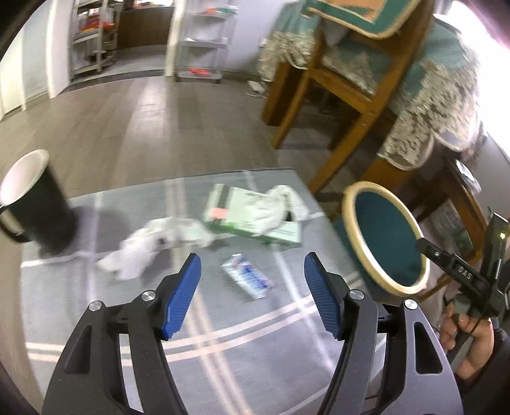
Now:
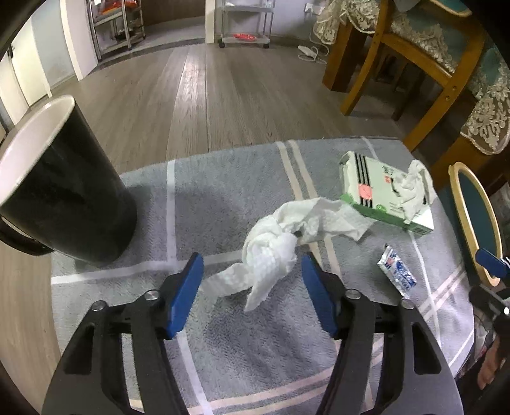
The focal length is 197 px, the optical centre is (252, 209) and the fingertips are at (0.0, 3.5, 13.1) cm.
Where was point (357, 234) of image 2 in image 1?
[203, 242]
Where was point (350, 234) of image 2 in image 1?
[197, 242]
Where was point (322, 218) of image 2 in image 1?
[178, 231]
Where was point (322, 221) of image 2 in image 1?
[179, 233]
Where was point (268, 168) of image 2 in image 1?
[156, 198]
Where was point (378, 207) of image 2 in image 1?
[228, 224]
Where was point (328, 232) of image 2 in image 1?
[186, 241]
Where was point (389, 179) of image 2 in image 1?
[250, 203]
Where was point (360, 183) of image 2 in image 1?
[215, 207]
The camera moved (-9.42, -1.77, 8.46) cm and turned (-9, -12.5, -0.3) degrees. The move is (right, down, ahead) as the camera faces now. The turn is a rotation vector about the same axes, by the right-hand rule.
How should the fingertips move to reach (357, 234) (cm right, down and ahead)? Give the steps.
Match in image 1: (203, 242)
Lens distortion: too large to triangulate
Depth ≈ 14.8 cm
Right of the camera ≈ 8.8 cm
Down from the camera ≈ 2.1 cm
From the fingertips = (right, down, depth) - fingertips = (8.8, 2.1, 14.8) - (0.0, 3.5, 13.1) = (8.8, -1.4, 1.7) cm
Between the fingers? no
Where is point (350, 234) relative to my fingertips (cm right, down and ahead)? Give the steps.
Match in image 1: (197, 242)
Lens distortion: too large to triangulate
Depth ≈ 15.0 cm
Right of the camera ≈ 8.2 cm
Down from the camera ≈ 2.1 cm
From the fingertips = (right, down, depth) - fingertips = (8.2, 2.1, 15.0) - (0.0, 3.5, 13.1) = (8.2, -1.4, 1.9) cm
Between the fingers? no
